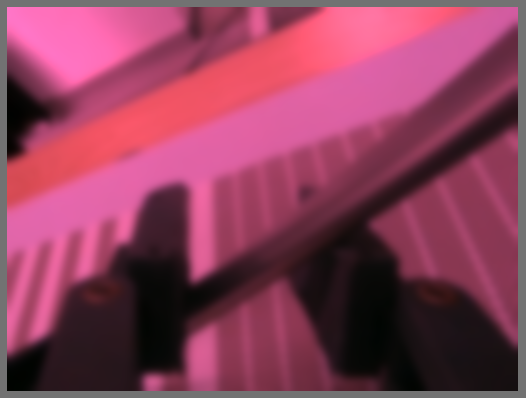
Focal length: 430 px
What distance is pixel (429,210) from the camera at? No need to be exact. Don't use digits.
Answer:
one hundred fifty-five millimetres
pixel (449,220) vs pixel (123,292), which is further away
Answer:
pixel (449,220)
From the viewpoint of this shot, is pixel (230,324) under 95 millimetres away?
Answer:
no
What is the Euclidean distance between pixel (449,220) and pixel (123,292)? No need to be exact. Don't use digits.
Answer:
one hundred sixteen millimetres
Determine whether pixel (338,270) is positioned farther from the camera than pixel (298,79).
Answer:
no
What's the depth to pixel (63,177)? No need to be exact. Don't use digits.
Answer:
three hundred seven millimetres
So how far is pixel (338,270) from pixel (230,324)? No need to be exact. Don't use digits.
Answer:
eighty-nine millimetres
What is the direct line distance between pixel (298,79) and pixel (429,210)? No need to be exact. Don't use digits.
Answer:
one hundred thirty millimetres
